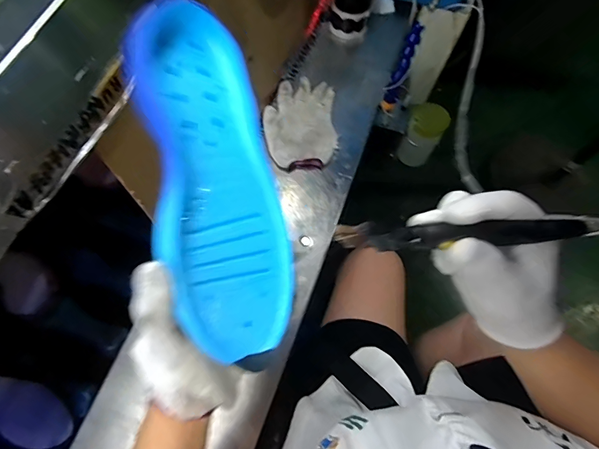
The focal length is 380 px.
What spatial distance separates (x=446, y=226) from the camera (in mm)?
238

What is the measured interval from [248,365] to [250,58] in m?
0.493

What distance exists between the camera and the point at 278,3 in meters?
0.640

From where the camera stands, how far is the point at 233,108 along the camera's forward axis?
0.285 metres

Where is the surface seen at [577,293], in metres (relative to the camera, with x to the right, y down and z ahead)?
(0.795, 0.200, 1.178)

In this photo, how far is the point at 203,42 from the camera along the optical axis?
28.1 cm

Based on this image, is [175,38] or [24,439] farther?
[24,439]

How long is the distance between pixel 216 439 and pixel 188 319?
0.354m

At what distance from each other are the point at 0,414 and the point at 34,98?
52.6 centimetres

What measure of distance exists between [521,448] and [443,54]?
2.732ft

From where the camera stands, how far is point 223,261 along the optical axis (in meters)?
0.265

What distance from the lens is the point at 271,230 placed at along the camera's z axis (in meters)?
0.286

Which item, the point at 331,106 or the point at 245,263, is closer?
the point at 245,263

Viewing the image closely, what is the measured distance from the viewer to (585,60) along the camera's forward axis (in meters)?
1.360

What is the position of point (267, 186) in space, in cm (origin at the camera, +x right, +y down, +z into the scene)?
(-2.5, -2.9, 28.7)

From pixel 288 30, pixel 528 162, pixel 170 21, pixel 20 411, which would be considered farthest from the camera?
pixel 528 162

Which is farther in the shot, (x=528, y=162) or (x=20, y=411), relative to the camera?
(x=528, y=162)

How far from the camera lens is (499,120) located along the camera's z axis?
4.992 feet

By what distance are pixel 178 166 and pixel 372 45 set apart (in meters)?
0.707

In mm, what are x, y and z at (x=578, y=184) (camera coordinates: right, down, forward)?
(805, -116, 1189)

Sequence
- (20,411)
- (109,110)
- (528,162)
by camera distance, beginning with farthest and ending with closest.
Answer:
(528,162) > (20,411) > (109,110)

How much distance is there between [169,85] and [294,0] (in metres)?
0.554

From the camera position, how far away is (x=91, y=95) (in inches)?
12.26
